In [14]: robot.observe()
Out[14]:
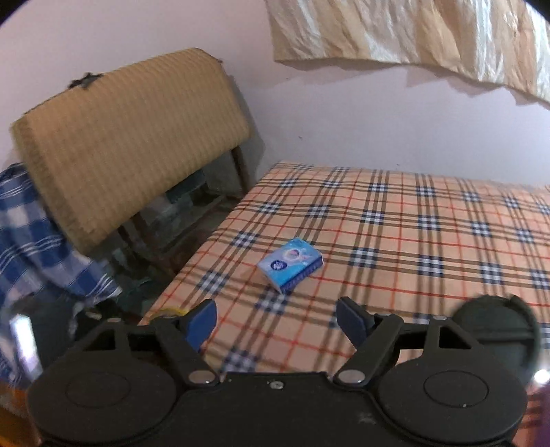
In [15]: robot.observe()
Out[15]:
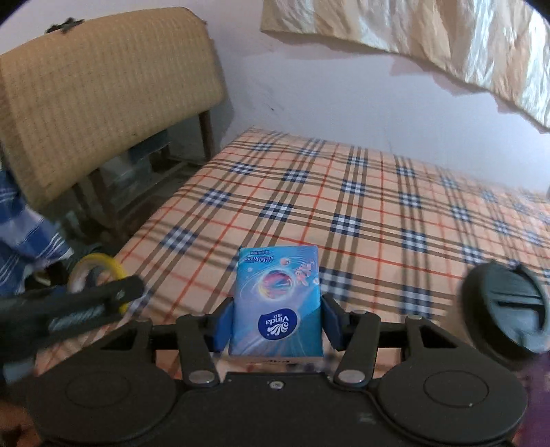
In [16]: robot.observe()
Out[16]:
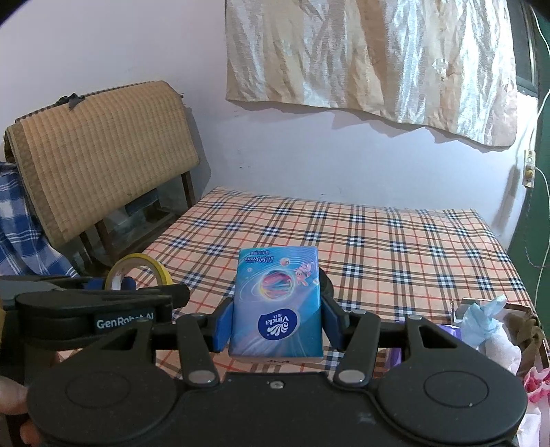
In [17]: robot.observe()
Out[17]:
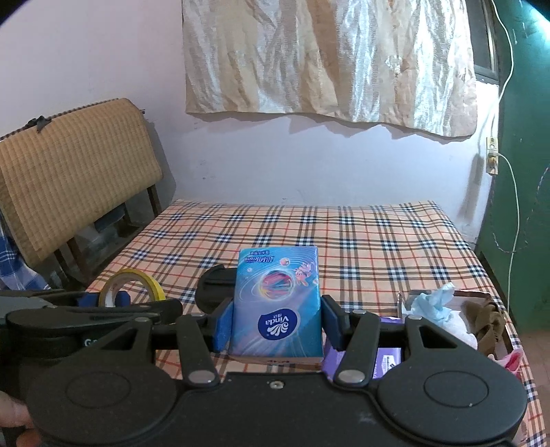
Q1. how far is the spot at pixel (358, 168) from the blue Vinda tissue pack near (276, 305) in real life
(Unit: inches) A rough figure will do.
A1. I get 39 inches.

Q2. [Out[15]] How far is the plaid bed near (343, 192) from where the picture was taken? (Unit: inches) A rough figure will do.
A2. That's 15 inches.

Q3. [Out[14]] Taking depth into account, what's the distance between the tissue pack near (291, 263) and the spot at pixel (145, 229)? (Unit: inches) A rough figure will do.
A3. Looks like 25 inches.

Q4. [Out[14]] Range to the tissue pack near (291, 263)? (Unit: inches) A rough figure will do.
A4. The tissue pack near (291, 263) sits about 13 inches away.

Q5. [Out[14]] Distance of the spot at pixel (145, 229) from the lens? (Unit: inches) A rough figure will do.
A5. It's about 30 inches away.

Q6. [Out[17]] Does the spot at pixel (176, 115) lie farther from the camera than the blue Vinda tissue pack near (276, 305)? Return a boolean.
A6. True

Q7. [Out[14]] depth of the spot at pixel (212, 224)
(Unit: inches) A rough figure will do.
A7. 50 inches from the camera.

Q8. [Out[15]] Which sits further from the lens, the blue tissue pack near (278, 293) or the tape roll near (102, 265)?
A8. The tape roll, by depth.

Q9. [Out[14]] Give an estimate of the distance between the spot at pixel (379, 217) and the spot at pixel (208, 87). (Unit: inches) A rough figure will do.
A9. Estimated: 28 inches.

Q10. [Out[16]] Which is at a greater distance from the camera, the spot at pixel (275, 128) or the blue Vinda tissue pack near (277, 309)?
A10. The spot at pixel (275, 128).

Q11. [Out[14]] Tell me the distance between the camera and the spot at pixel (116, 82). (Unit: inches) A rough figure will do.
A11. 20 inches.

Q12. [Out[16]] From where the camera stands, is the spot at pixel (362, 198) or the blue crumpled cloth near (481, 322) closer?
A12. I'd say the blue crumpled cloth near (481, 322).

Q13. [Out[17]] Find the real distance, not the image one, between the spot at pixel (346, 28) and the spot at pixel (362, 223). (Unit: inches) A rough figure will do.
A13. Roughly 29 inches in a straight line.

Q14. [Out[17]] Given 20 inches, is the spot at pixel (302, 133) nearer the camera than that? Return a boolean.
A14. False

